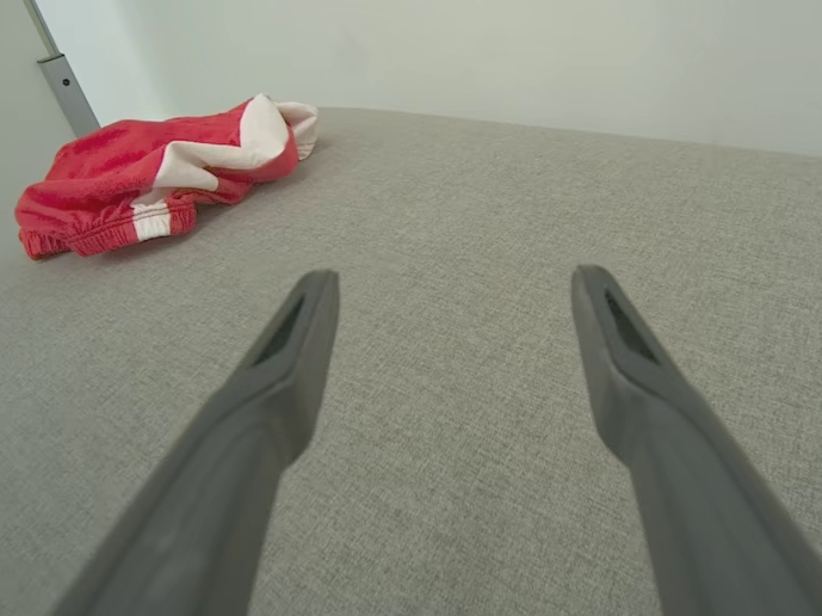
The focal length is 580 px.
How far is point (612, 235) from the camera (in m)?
0.286
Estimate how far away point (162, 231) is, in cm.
34.8
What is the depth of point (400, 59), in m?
0.732
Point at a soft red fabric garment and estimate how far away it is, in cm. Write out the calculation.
Pixel: (128, 182)
Edges: (15, 209), (315, 137)
Size in the image = √((315 − 15)² + (209 − 137)²) = 309 px
Real size ≈ 19.7 cm
Depth = focal length × real size / size in the image = 580 × 19.7 / 309 = 37.0 cm
